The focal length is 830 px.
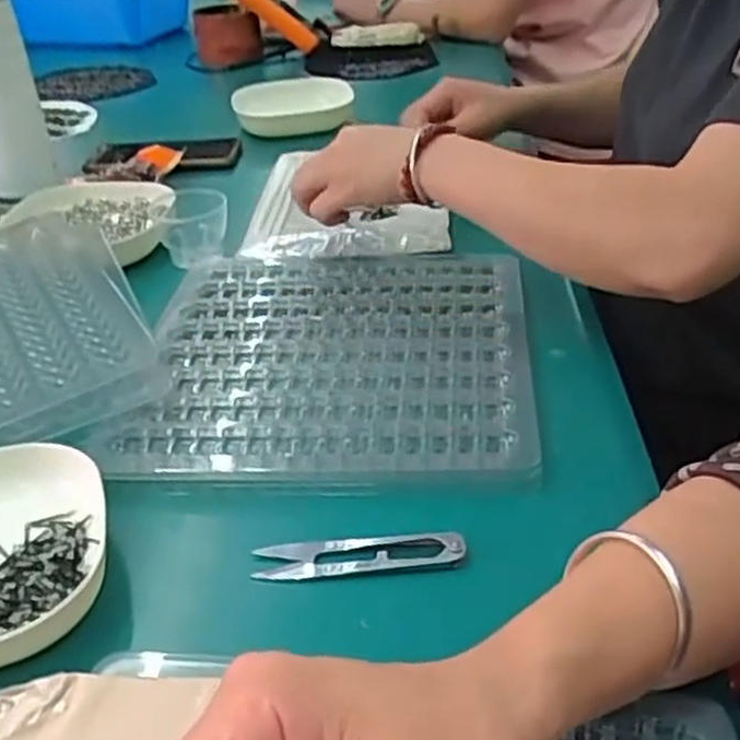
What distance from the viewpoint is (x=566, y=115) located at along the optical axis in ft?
2.84

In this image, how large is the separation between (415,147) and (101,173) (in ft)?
1.41

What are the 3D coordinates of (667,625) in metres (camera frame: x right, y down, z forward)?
(0.109, 0.093, 0.295)

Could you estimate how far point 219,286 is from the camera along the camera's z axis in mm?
655

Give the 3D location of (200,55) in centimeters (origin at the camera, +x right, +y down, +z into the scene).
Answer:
(-26.2, -48.7, 133.9)

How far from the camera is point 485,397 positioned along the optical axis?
501mm

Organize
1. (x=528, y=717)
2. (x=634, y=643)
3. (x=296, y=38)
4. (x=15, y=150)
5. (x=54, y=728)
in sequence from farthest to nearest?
1. (x=296, y=38)
2. (x=15, y=150)
3. (x=54, y=728)
4. (x=634, y=643)
5. (x=528, y=717)

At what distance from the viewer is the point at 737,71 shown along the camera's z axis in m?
0.60

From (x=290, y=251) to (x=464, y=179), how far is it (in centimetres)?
17.9

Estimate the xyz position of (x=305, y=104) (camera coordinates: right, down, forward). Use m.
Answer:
(-0.074, -0.307, 0.991)

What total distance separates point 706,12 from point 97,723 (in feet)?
2.20

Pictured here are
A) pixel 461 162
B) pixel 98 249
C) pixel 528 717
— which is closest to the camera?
pixel 528 717

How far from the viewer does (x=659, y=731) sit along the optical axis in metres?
0.31

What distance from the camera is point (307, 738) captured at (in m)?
0.22

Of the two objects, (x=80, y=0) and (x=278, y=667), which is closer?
(x=278, y=667)

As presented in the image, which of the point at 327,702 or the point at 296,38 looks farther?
the point at 296,38

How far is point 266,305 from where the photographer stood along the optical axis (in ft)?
2.06

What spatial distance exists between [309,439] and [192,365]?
0.402ft

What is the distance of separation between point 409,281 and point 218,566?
30.1 cm

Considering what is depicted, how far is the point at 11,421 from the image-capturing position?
49.0 cm

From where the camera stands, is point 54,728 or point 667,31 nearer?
point 54,728

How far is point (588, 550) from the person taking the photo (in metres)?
0.33

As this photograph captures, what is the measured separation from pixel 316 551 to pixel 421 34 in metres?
1.11
